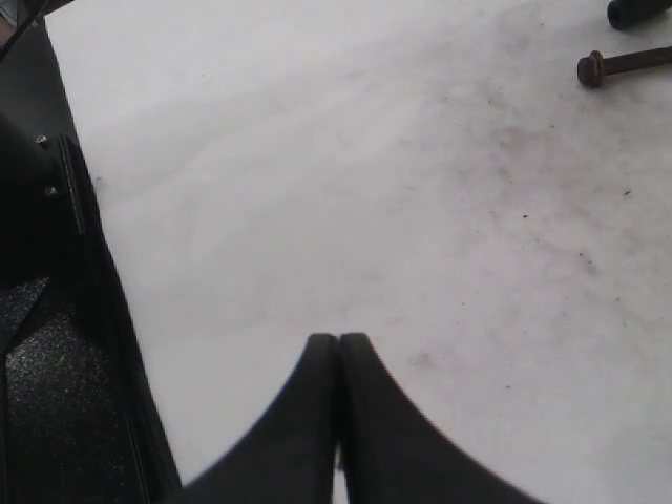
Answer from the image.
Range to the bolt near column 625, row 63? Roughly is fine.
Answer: 30 cm
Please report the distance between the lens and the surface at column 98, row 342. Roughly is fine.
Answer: 29 cm
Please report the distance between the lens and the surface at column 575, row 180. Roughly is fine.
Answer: 27 cm
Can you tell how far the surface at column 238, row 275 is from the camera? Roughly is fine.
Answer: 30 cm
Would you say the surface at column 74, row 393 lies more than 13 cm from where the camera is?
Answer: Yes
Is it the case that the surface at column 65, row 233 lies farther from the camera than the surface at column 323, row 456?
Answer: Yes
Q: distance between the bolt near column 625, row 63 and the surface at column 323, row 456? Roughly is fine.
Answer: 31 cm
